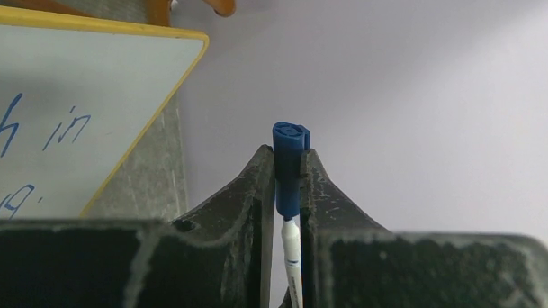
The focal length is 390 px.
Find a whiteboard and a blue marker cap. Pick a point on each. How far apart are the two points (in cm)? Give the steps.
Whiteboard: pixel (45, 99), depth: about 21.1 cm
Blue marker cap: pixel (289, 134), depth: about 13.8 cm
Difference across the image: about 13.8 cm
Depth difference = 21.1 - 13.8 = 7.3 cm
Total distance = sqrt(difference across the image^2 + depth difference^2) = sqrt(13.8^2 + 7.3^2) = 15.6 cm
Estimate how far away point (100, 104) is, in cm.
27.0
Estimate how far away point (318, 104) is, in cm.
78.8
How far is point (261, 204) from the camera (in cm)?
9.4
